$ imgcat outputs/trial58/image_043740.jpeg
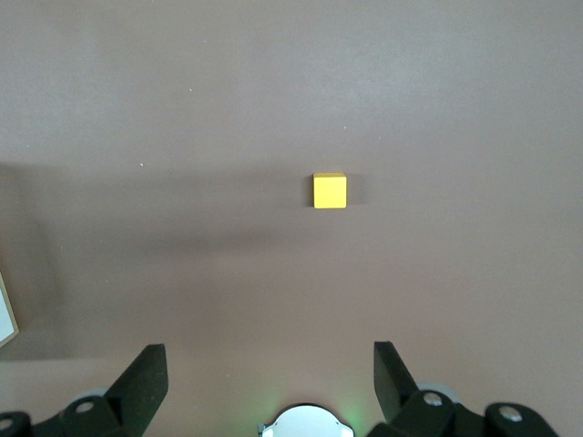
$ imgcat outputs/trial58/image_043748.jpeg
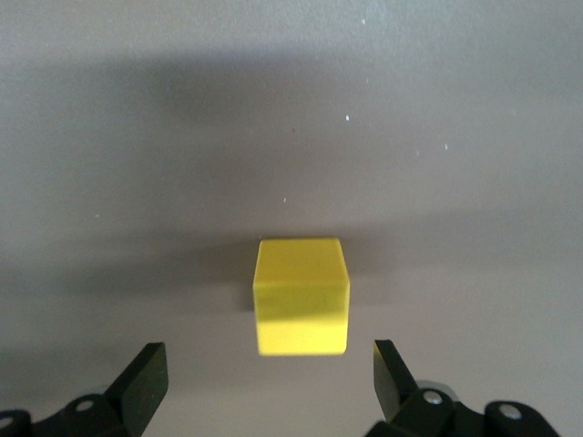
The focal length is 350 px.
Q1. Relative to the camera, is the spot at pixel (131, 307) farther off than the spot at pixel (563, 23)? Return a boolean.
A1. true

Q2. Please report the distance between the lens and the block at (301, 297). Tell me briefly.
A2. The depth is 18.4 cm.

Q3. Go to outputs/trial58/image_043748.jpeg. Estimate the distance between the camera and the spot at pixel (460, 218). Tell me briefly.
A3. 21.6 cm, roughly.

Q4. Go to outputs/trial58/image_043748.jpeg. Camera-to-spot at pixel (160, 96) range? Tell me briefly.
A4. That's 18.6 cm.

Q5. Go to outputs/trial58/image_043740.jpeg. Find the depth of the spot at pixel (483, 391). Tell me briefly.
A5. Depth: 69.4 cm.

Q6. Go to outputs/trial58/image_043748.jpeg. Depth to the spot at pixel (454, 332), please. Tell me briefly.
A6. About 25.6 cm from the camera.

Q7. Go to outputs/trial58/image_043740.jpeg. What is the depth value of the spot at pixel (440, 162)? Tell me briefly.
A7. Roughly 57.7 cm from the viewpoint.

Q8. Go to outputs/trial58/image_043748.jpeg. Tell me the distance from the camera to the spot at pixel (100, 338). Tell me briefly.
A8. Maybe 25.9 cm.

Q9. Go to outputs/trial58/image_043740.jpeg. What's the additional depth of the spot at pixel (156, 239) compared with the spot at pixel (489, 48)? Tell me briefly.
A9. It's 11.3 cm farther away.

